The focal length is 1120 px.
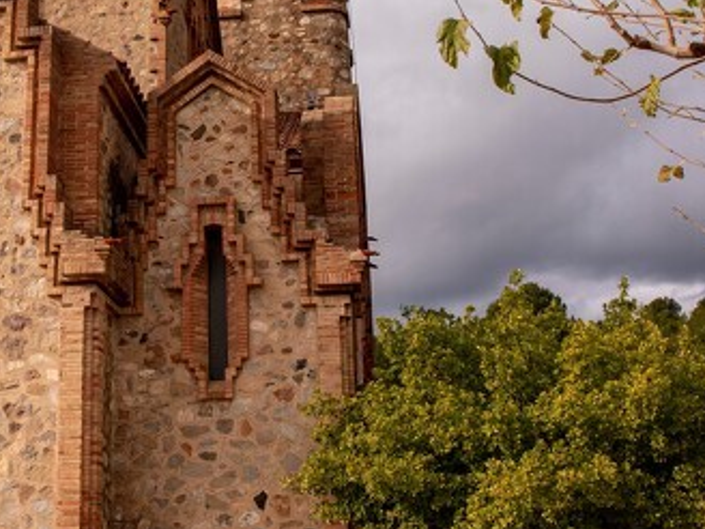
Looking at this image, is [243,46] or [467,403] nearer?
[467,403]

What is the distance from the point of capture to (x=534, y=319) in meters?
14.4

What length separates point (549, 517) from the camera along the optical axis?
12.0 meters

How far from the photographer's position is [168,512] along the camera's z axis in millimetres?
14257

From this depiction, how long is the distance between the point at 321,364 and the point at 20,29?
6.12m

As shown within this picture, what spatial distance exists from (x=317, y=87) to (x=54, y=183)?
13.2 m

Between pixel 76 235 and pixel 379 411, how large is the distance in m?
4.39

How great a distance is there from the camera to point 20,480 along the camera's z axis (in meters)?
13.3

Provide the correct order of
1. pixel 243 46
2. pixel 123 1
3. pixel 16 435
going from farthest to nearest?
pixel 243 46
pixel 123 1
pixel 16 435

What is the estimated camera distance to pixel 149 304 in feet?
49.5

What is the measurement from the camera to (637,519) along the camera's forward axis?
12833mm

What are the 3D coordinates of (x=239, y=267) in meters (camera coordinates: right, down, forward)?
(-1.53, 0.04, 15.06)

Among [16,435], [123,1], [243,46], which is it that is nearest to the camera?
[16,435]

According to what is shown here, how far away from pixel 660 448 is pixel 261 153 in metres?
6.54

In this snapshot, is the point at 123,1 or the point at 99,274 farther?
the point at 123,1

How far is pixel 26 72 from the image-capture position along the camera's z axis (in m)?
14.9

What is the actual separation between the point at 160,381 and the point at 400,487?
12.6ft

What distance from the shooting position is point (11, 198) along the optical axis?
47.3ft

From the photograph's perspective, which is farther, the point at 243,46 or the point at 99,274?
the point at 243,46

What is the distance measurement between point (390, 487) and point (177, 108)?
6461mm

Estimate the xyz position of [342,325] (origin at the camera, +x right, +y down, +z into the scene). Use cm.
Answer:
(-14, 81, 1475)

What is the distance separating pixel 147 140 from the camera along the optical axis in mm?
15913

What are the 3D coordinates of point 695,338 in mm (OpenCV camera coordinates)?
(4325, 954, 14807)
